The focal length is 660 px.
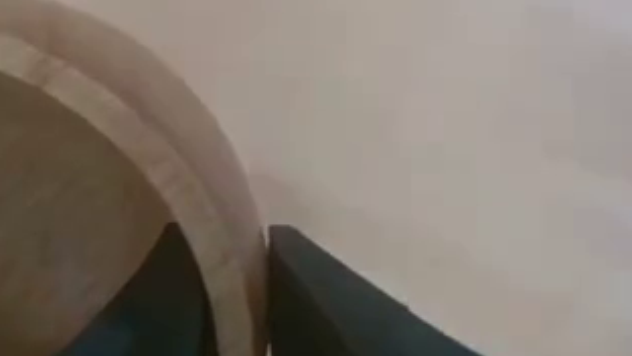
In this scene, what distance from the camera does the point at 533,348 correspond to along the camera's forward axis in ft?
0.951

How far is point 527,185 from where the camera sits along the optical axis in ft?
0.862

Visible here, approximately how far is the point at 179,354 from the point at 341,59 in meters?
0.185

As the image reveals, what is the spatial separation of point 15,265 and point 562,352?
0.233 m

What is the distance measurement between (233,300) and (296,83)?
0.526 ft

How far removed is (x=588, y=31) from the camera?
9.61 inches

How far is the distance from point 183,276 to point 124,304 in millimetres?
10

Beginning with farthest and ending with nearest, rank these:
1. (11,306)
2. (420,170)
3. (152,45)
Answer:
(420,170)
(152,45)
(11,306)

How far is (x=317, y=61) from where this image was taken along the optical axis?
23.5 centimetres

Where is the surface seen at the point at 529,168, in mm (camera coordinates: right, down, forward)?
(76, -4, 260)

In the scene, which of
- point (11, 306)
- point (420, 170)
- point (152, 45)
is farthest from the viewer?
point (420, 170)

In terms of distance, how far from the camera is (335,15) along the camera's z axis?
23.0 cm

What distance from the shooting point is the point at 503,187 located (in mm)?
262

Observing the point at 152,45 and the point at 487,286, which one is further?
the point at 487,286

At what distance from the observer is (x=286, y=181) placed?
25.0 cm

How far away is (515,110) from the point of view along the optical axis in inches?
9.90

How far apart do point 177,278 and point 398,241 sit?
0.192 metres

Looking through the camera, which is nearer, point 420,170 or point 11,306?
point 11,306

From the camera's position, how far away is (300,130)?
24.4 centimetres

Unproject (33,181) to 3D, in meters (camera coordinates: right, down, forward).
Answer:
(-0.058, 0.001, 0.128)

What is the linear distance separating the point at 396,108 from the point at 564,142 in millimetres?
62

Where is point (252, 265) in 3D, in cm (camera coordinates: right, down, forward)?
(-0.9, 1.2, 9.3)

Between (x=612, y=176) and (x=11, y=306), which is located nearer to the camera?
(x=11, y=306)
